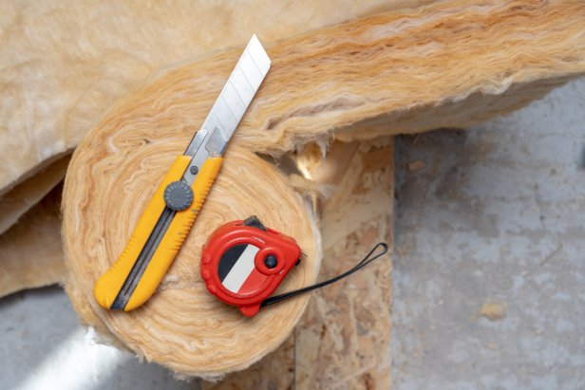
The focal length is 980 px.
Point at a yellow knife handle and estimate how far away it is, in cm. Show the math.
Pixel: (164, 245)
Opposite edges: (109, 307), (210, 157)
Span in pixels = sqrt((210 - 109)^2 + (307 - 157)^2) = 181 px
True span ≈ 12.1 cm
Distance = focal length * true span / span in pixels = 980 * 12.1 / 181 = 65.5 cm
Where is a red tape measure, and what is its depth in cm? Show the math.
Pixel: (258, 265)
Opposite edges: (201, 265), (387, 250)
Span in pixels = sqrt((387 - 201)^2 + (265 - 250)^2) = 187 px
True span ≈ 12.3 cm
Distance = focal length * true span / span in pixels = 980 * 12.3 / 187 = 64.5 cm
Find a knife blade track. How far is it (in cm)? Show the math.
Pixel: (143, 259)
Opposite edges: (116, 308), (170, 209)
Span in pixels = sqrt((170 - 116)^2 + (308 - 209)^2) = 113 px
True span ≈ 7.6 cm
Distance = focal length * true span / span in pixels = 980 * 7.6 / 113 = 65.9 cm
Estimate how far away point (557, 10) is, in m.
0.672
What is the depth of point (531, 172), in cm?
86.9
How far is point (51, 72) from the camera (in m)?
0.694
